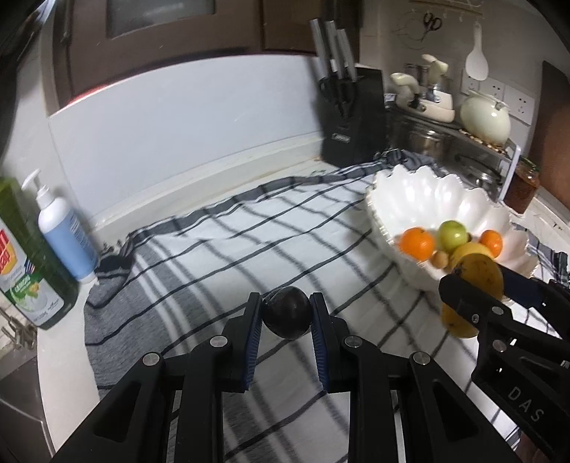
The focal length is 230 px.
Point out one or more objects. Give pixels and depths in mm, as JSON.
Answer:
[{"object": "small dark fruit", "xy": [287, 312], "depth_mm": 105}]

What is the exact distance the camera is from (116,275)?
0.804 feet

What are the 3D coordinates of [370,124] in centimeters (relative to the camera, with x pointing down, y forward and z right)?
(-23.2, 42.6, 18.2)

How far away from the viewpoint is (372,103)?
1.291ft

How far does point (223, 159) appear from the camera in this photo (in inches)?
15.71

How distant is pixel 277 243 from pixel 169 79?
30.3 centimetres

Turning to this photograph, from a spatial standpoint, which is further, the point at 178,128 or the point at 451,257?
the point at 178,128

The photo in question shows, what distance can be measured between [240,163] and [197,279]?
0.798 ft

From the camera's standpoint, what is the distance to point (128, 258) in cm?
27.0

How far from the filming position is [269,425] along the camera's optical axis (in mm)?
138

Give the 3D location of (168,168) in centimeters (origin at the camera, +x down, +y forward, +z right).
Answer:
(-10.8, 34.0, -19.6)

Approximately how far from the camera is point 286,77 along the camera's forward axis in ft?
1.254

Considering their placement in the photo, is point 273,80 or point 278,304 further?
point 273,80

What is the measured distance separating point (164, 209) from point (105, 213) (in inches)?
4.29

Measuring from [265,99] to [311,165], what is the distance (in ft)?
0.604

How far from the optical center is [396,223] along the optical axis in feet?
1.035

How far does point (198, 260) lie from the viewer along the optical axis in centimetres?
28.5

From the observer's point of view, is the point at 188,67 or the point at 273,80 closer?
the point at 188,67
